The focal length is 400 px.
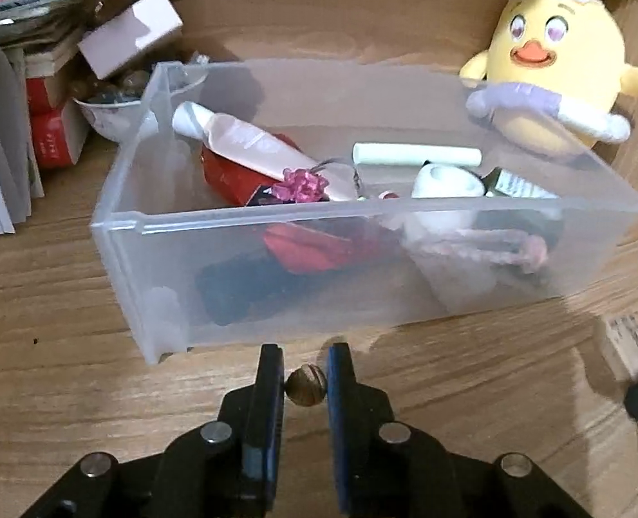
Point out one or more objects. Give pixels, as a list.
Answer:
- clear bin [372,221]

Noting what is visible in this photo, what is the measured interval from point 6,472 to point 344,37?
41.5 cm

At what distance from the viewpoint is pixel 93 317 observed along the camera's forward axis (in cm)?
16.9

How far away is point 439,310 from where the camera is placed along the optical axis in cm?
18.4

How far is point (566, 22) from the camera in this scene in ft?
0.84

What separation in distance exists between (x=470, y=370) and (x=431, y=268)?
2.21 inches

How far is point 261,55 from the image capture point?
1.091ft

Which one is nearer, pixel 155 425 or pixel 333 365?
pixel 333 365

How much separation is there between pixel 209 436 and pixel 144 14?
0.885 ft

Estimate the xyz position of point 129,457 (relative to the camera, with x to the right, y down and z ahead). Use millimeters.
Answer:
(-72, 76, 125)

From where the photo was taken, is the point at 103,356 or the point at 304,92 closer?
the point at 103,356

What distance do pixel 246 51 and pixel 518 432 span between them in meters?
0.36

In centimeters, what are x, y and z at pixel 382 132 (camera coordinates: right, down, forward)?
(4.8, -9.5, 28.5)

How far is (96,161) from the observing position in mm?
265

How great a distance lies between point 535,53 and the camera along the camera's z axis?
0.29 metres

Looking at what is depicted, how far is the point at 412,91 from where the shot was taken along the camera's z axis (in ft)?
0.86

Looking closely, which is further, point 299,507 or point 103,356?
point 103,356

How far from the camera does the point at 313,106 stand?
255 millimetres
